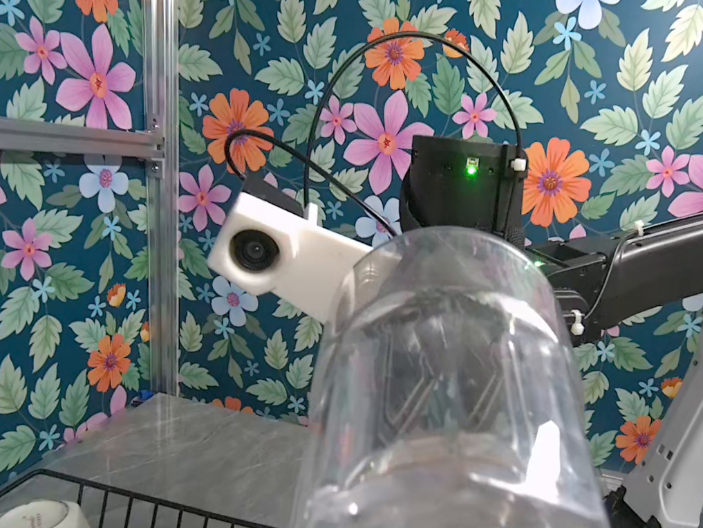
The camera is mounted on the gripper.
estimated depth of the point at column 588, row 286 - 28.8 cm
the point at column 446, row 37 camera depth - 69.5 cm
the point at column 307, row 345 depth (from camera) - 84.5 cm
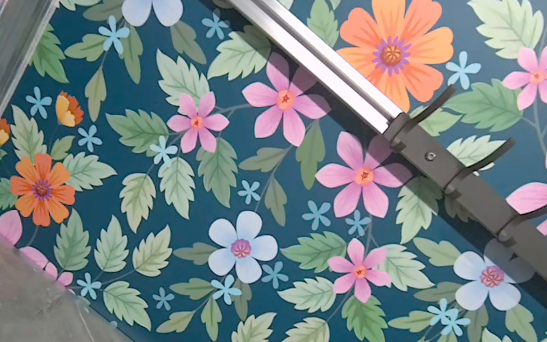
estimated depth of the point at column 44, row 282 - 52.5 cm
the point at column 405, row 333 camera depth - 58.7 cm
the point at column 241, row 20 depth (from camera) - 53.7 cm
